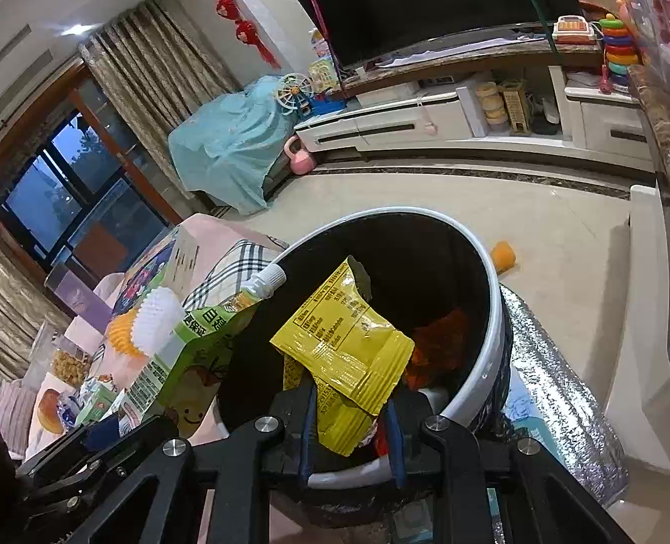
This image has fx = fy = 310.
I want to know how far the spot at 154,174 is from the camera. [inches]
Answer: The camera is 93.1 in from the spot at 154,174.
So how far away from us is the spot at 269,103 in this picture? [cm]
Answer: 171.4 cm, roughly.
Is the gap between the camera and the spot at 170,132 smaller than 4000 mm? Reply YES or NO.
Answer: YES.
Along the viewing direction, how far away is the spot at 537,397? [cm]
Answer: I'd estimate 32.2 cm.
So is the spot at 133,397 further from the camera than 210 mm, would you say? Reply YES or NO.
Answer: NO.
